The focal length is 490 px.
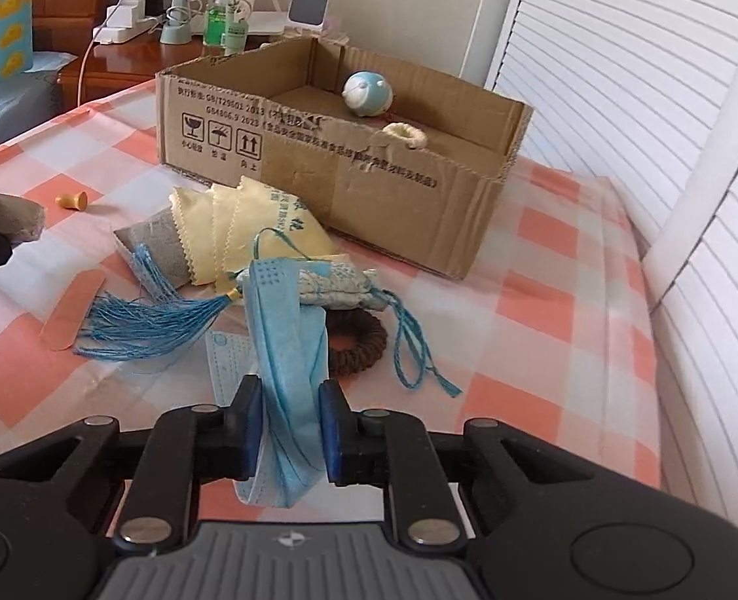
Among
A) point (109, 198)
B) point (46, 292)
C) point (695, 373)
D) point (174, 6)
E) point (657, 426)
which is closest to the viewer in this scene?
point (46, 292)

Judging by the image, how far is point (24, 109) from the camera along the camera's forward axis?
568 millimetres

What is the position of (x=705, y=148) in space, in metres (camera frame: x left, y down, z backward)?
(-0.307, -0.127, -0.345)

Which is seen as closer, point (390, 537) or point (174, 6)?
point (390, 537)

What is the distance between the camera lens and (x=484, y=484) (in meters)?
0.086

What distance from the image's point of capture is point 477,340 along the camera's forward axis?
282 mm

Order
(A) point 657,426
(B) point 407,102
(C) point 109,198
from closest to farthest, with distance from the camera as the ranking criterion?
(A) point 657,426
(C) point 109,198
(B) point 407,102

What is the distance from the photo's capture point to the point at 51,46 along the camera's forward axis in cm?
70.6

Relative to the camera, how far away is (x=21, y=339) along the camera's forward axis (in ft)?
0.657

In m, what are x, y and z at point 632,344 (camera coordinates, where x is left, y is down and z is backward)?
(-0.190, 0.033, -0.313)

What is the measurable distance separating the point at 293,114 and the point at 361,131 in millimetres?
45

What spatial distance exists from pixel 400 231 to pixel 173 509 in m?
0.254

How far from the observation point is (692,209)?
1.193 feet

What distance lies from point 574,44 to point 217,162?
24.63 inches

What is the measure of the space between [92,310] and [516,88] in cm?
87.9

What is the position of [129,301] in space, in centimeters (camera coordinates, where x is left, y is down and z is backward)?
(12.7, 0.2, -23.9)

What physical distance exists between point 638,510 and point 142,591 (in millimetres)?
73

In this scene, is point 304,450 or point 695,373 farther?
point 695,373

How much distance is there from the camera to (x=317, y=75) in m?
0.502

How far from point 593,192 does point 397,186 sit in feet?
1.049

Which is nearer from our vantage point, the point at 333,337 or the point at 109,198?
the point at 333,337

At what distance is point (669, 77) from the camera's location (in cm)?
43.5

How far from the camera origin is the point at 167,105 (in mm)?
308
